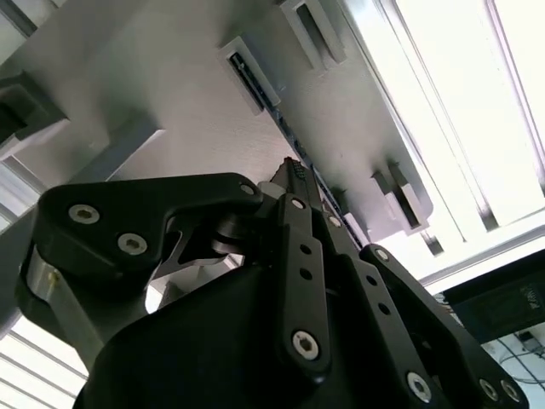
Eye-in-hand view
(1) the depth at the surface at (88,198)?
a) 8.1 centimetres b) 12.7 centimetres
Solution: a)
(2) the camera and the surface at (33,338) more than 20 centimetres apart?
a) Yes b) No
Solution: a)
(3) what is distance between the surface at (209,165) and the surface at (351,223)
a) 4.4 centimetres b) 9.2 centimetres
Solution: b)
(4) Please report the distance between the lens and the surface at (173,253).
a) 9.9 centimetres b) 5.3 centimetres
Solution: a)
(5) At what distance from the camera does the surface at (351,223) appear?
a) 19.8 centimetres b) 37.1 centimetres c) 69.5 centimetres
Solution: a)
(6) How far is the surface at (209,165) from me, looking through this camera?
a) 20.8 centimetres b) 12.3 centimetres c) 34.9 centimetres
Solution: a)
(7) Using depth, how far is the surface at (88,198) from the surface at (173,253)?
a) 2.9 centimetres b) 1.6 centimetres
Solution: a)
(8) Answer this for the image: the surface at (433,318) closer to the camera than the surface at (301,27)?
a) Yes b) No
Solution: a)
